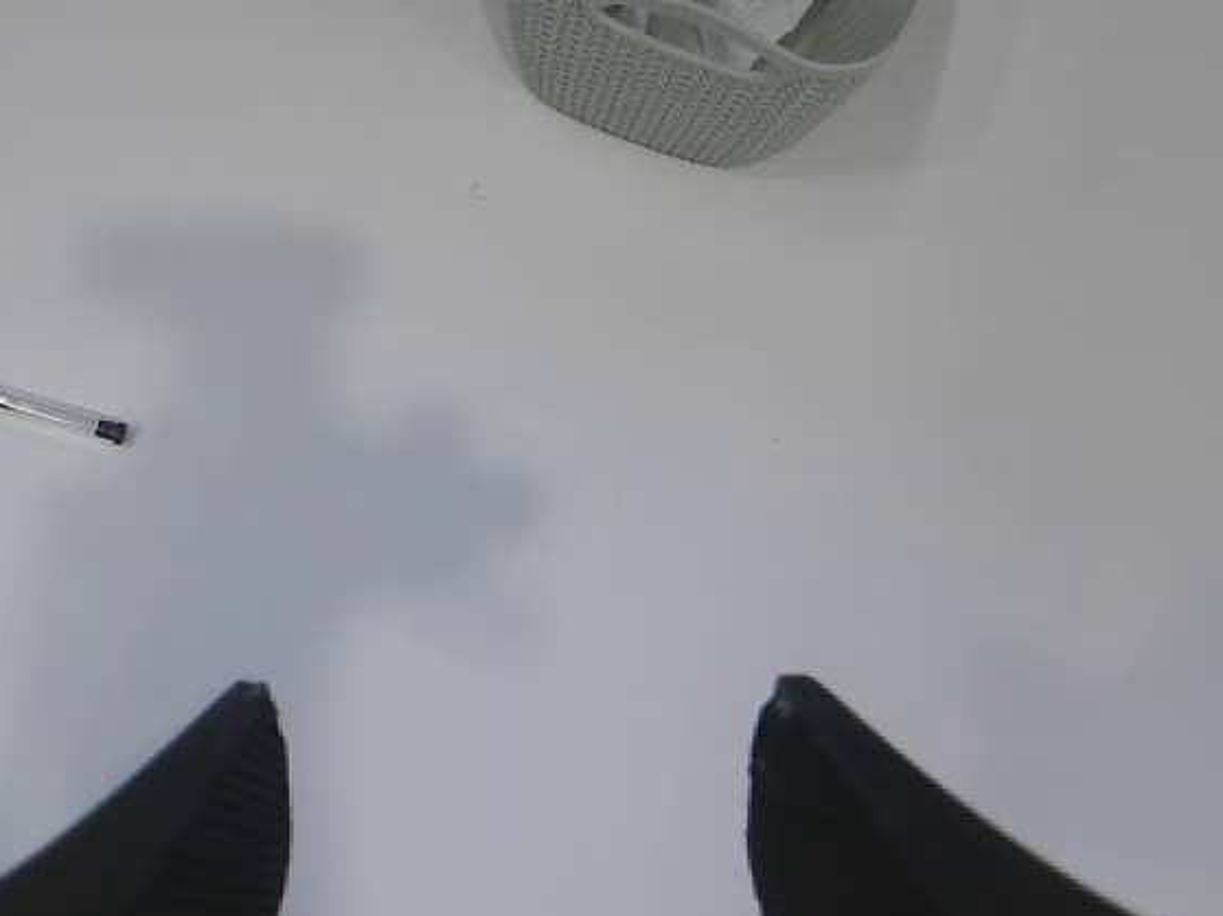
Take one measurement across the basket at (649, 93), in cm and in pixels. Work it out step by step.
Real size ≈ 13.4 cm
Edge pixels: (529, 83), (858, 83)
Apparent size = 858 - 529 = 329 px
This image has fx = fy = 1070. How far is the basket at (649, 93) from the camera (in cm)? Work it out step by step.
Depth = focal length × real size / apparent size = 1070 × 13.4 / 329 = 43.6 cm
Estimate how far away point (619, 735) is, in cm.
39.3
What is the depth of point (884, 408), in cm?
44.4
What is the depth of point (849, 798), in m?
0.090
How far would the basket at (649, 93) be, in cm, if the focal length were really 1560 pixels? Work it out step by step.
Depth = focal length × real size / apparent size = 1560 × 13.4 / 329 = 63.5 cm
